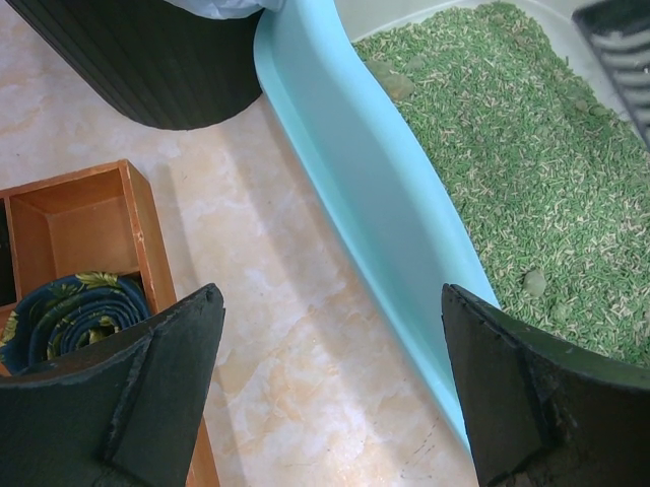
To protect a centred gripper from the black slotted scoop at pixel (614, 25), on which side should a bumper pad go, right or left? right
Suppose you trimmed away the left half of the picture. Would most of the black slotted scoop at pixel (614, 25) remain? yes
